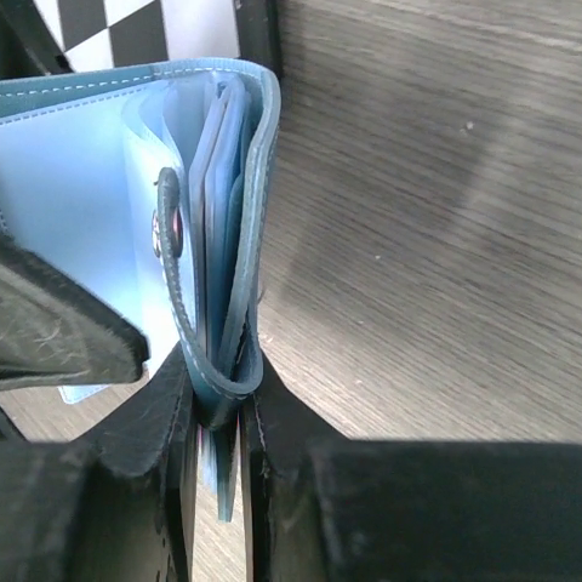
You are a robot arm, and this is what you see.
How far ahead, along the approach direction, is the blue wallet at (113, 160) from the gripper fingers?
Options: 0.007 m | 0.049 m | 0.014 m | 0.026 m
0.049 m
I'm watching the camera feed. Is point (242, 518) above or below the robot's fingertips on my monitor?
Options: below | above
below
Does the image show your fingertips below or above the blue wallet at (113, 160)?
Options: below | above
below
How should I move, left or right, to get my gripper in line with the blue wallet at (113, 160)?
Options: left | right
left
